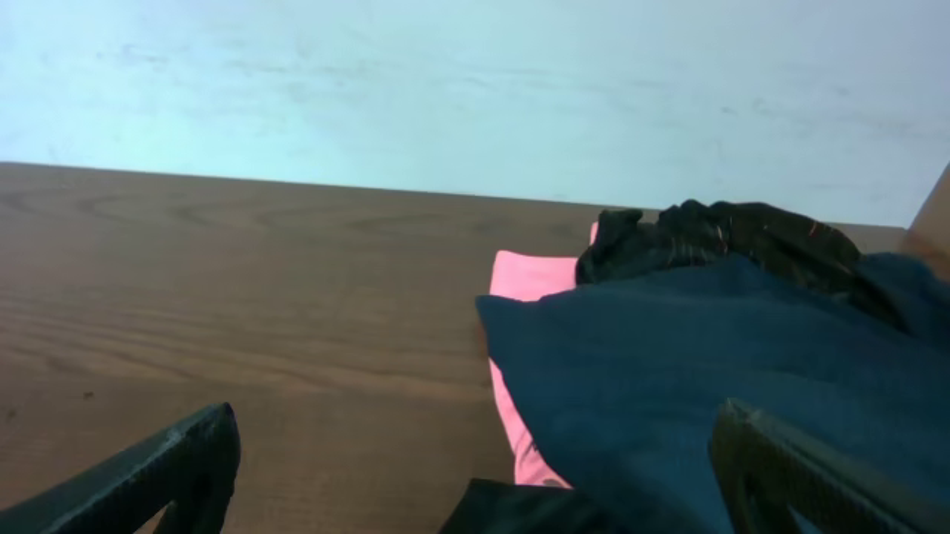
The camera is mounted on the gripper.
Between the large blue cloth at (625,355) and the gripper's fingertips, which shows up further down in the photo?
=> the gripper's fingertips
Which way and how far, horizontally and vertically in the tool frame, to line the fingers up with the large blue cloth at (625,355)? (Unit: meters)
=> right: 0.10m / down: 0.12m
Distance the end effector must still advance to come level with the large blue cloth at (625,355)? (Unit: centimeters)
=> 19cm
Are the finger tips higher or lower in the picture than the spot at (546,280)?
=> lower
